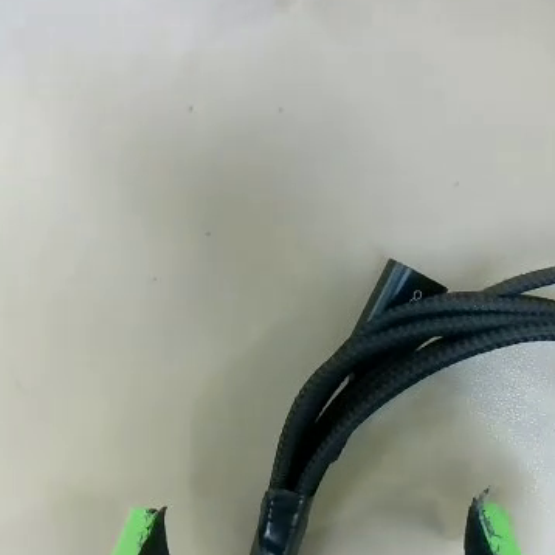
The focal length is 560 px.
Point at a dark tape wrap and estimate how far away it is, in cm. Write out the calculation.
Location: (282, 507)
Edges: (258, 533), (299, 542)
Apparent size = sqrt((299 - 258)^2 + (542 - 533)^2) = 42 px
Physical size: about 1.1 cm
Distance from the camera = focal length * physical size / apparent size = 560 * 1.1 / 42 = 14.7 cm
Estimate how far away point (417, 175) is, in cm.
14.6
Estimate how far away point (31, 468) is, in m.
0.165
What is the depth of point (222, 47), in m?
0.142
